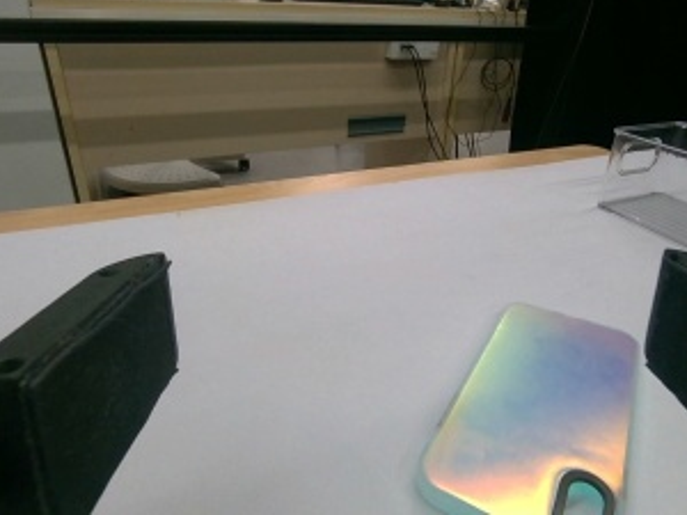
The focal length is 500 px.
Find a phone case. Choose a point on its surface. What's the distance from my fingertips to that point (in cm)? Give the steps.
Where the fingertips would meet: pixel (400, 273), depth ≈ 11.4 cm
Phone case: pixel (537, 417), depth ≈ 23.0 cm
Forward = object depth − fingertip depth = 23.0 − 11.4 = 11.6 cm
Right of the fingertips ≈ 7.4 cm
Down from the fingertips ≈ 7.5 cm
Total distance = √(forward² + right² + down²) = √(11.6² + 7.4² + 7.5²) = 15.7 cm
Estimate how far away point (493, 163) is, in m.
0.641
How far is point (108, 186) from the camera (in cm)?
180.8
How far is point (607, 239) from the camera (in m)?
0.404
